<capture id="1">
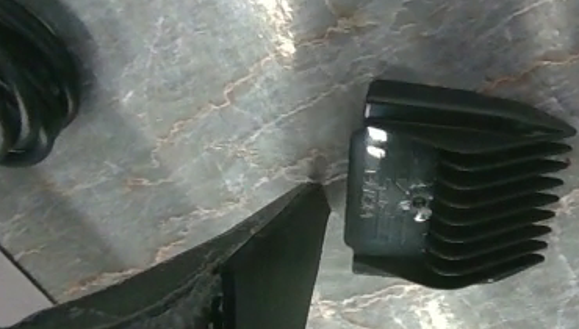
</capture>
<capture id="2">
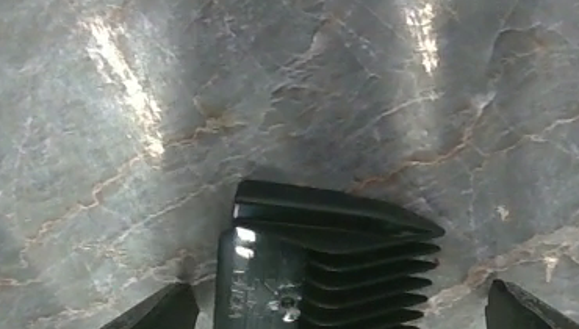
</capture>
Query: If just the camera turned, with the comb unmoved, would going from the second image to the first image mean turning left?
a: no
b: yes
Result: b
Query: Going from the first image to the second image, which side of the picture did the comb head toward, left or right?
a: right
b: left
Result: b
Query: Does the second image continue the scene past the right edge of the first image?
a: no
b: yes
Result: b
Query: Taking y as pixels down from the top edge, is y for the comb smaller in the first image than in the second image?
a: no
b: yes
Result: b
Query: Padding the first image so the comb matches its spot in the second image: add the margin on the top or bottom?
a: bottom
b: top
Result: b
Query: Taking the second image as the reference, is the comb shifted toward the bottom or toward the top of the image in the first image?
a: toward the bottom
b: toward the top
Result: b
